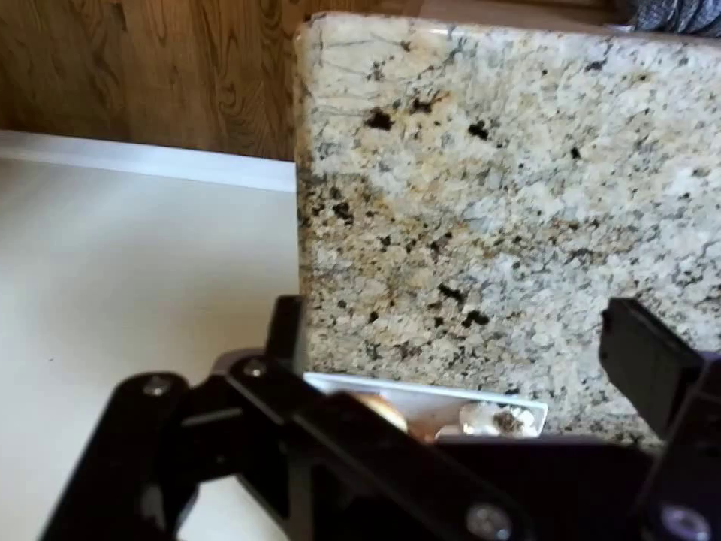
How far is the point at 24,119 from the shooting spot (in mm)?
1605

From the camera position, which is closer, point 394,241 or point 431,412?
point 394,241

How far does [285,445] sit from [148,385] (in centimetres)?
3.0

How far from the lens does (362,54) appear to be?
41.8 centimetres

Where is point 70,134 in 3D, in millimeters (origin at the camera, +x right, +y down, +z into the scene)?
(-852, -401, 1612)

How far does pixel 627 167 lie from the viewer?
1.439ft

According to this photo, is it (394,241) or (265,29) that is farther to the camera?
(265,29)

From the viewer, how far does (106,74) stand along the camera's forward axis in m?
1.48

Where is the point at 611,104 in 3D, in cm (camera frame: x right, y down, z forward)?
(18.6, -12.3, 41.0)

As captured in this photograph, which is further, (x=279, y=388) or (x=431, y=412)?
(x=431, y=412)

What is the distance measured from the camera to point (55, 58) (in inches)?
57.90

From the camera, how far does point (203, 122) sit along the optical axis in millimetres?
1518

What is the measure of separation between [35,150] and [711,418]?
1799 millimetres

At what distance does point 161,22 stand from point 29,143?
57.0 centimetres

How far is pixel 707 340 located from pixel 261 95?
120.8 centimetres

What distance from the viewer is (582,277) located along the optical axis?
0.51 m

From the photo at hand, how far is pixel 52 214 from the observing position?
1.33 meters

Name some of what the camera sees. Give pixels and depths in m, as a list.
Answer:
- worktop (508, 188): 0.467 m
